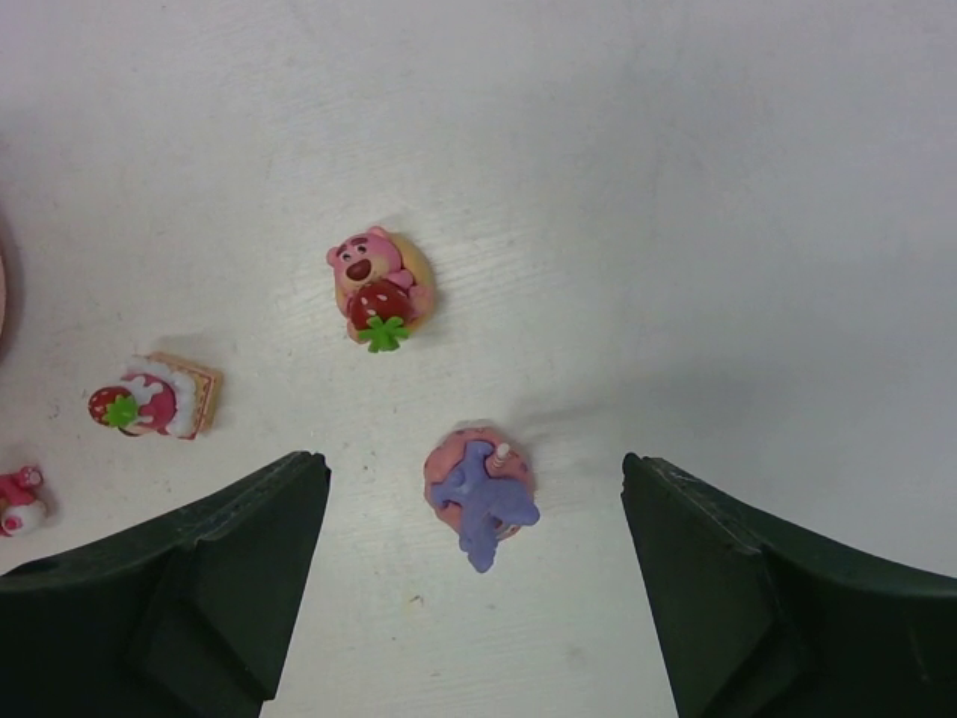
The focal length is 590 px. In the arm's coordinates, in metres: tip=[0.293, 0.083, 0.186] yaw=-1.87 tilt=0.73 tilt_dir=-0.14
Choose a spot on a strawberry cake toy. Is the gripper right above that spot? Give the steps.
Strawberry cake toy: at (383, 275)
Going straight down, the gripper lands at: (514, 343)
Offset right in the picture ≈ -0.065 m
Offset up in the picture ≈ 0.038 m
Picture right, in the arm's axes = (cos(yaw), sin(yaw)) = (cos(-1.87), sin(-1.87)) = (-0.295, -0.956)
Picture up, in the arm's axes = (-sin(yaw), cos(yaw)) = (0.956, -0.295)
Move = offset right × picture right + offset up × picture up = -0.065 × (-0.295, -0.956) + 0.038 × (0.956, -0.295) = (0.056, 0.051) m
Target = tip + move = (0.293, 0.083) + (0.056, 0.051) = (0.349, 0.134) m
Distance to move = √(0.056² + 0.051²) = 0.076 m
Lined up (within 0.02 m)? 0.076 ≥ 0.02, so no
